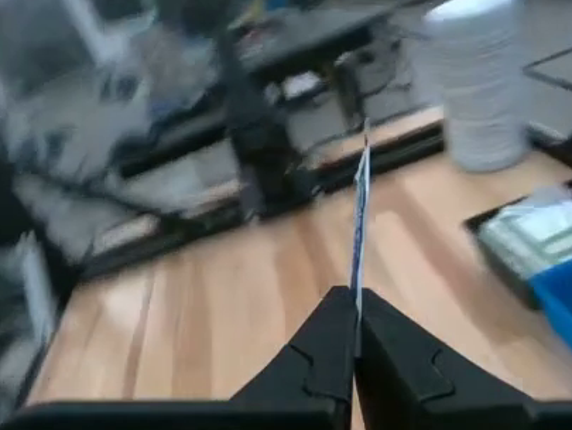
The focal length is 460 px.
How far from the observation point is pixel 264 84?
1.020 m

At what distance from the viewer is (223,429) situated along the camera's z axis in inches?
1.37

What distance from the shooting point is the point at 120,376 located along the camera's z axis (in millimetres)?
512

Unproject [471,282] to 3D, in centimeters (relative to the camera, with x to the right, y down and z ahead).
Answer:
(19.3, 7.0, 46.4)

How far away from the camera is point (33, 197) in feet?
2.197

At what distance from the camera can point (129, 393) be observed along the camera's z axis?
487 millimetres

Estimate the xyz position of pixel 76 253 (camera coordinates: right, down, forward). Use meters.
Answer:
(-0.335, 0.063, 0.749)

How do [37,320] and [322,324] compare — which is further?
[37,320]

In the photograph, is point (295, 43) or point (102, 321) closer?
point (102, 321)

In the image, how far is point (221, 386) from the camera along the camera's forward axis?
17.84 inches

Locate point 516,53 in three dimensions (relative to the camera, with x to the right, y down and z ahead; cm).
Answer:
(28.3, -19.9, 55.1)

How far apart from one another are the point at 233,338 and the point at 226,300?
73mm

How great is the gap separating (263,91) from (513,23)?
12.97 inches

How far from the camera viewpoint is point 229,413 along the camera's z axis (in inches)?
1.36

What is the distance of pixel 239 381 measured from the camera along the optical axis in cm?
45.3

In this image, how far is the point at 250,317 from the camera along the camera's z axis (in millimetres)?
528

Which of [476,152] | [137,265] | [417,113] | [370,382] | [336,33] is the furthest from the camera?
[336,33]

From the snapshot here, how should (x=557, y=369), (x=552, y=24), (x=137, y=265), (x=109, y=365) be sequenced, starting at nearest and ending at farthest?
(x=557, y=369), (x=109, y=365), (x=137, y=265), (x=552, y=24)

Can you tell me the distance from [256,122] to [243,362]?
33.5 cm

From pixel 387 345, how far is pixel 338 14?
1208 millimetres

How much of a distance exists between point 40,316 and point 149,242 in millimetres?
181

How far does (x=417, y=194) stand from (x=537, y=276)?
0.928 feet
